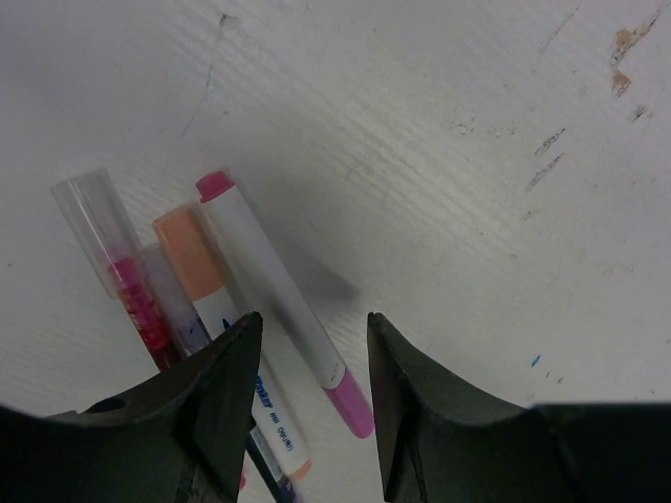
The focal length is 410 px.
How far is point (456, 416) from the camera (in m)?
0.064
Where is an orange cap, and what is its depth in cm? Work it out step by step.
Location: (180, 233)
Endpoints: (169, 211), (210, 292)
Apparent span = √((210 - 169)² + (292 - 211)²) = 91 px
Physical span ≈ 3.2 cm
Depth = focal length · physical span / apparent span = 410 · 3.2 / 91 = 14.4 cm
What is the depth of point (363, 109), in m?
0.141
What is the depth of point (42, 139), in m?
0.130
